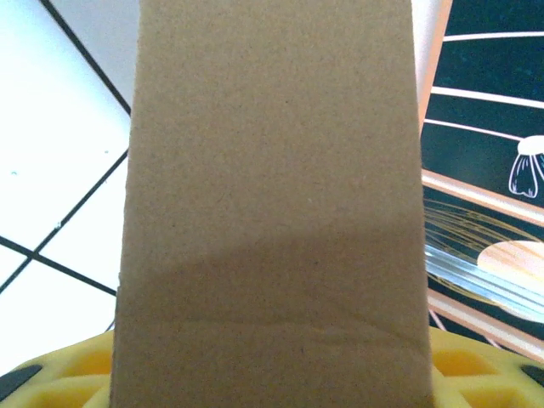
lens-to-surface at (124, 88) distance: 20 cm
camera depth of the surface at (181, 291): 6 cm
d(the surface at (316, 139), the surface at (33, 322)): 23 cm
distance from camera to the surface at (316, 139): 6 cm
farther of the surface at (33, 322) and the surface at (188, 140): the surface at (33, 322)
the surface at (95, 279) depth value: 24 cm
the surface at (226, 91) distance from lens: 6 cm
